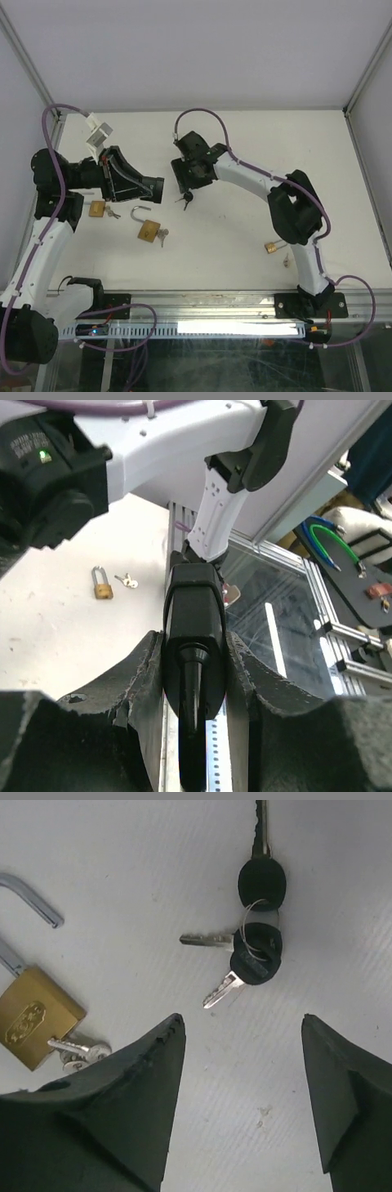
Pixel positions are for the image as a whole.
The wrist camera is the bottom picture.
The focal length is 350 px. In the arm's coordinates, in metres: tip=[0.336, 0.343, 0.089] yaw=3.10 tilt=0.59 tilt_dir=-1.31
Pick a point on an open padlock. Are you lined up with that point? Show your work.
Open padlock: at (25, 1007)
Spot straight below the gripper: (264, 980)
Offset right in the image: about -0.166 m
Offset up in the image: about -0.030 m
Image right, in the arm's axes = (cos(yaw), sin(yaw)) = (cos(3.10), sin(3.10)) = (-0.999, 0.042)
Image up, in the arm's axes = (-sin(yaw), cos(yaw)) = (-0.042, -0.999)
Move = offset right * image right + offset up * image up = -0.166 * (-0.999, 0.042) + (-0.030) * (-0.042, -0.999) = (0.167, 0.023) m
Goal = tip + move = (0.336, 0.343) + (0.167, 0.023) = (0.503, 0.366) m
Distance to move = sqrt(0.167^2 + 0.023^2) = 0.169 m
Lined up (within 0.02 m)? 0.169 >= 0.02, so no
